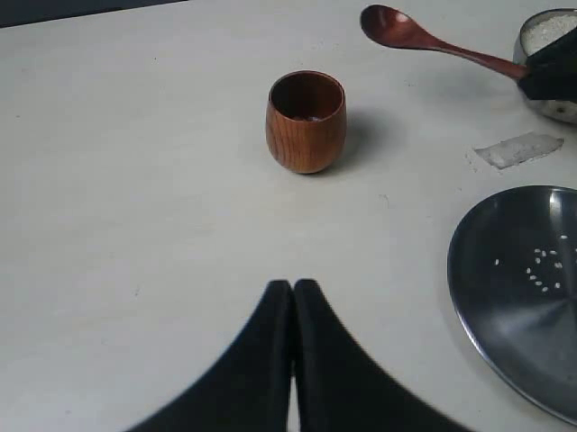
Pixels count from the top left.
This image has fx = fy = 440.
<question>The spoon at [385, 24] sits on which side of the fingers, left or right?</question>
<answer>right</answer>
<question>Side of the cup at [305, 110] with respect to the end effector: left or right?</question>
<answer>right</answer>
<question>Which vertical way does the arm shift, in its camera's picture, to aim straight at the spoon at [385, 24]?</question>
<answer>up</answer>
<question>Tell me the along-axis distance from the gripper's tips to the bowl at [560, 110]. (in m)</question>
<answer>0.349</answer>
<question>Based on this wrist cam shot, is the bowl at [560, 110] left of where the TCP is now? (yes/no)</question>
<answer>no</answer>
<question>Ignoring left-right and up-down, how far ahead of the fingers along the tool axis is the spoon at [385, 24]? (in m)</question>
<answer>0.349</answer>
